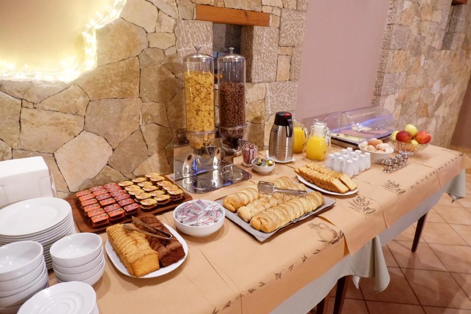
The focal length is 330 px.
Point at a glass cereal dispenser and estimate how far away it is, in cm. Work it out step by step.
Pixel: (199, 98)
Endpoints: (197, 45), (200, 148)
Apparent size = √((200 - 197)² + (148 - 45)²) = 103 px
True size ≈ 43.5 cm
Distance = focal length · true size / apparent size = 330 · 43.5 / 103 = 139.4 cm
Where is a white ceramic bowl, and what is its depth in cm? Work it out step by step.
Pixel: (76, 249)
Endpoints: (51, 256), (101, 242)
Apparent size = √((101 - 51)² + (256 - 242)²) = 52 px
True size ≈ 14.6 cm
Distance = focal length · true size / apparent size = 330 · 14.6 / 52 = 92.7 cm
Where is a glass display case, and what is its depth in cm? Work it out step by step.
Pixel: (360, 125)
Endpoints: (330, 128), (394, 121)
Apparent size = √((394 - 330)² + (128 - 121)²) = 64 px
True size ≈ 43.2 cm
Distance = focal length · true size / apparent size = 330 · 43.2 / 64 = 222.8 cm
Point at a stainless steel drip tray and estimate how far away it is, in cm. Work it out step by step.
Pixel: (214, 179)
Endpoints: (179, 184), (249, 173)
Apparent size = √((249 - 179)² + (184 - 173)²) = 71 px
True size ≈ 32.2 cm
Distance = focal length · true size / apparent size = 330 · 32.2 / 71 = 149.7 cm
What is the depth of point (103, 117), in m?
1.375
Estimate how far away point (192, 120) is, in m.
1.416
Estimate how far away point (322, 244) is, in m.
1.108
